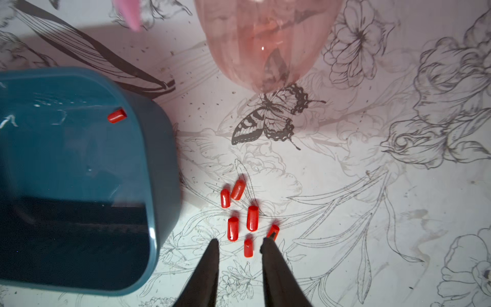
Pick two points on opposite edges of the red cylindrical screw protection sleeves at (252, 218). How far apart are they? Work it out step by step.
True size ≈ 2.5 cm
Endpoints: (252, 231), (253, 205)
Apparent size = √((253 − 252)² + (231 − 205)²) = 26 px
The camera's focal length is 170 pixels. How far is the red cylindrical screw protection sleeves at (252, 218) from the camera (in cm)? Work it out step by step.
Distance from the camera = focal length × true size ÷ apparent size = 170 × 2.5 ÷ 26 = 16.3 cm
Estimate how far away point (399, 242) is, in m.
0.167
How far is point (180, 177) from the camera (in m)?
0.188
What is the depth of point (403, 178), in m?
0.158
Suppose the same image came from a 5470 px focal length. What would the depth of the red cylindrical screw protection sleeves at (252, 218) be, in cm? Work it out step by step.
Distance from the camera = focal length × true size ÷ apparent size = 5470 × 2.5 ÷ 26 = 526.0 cm
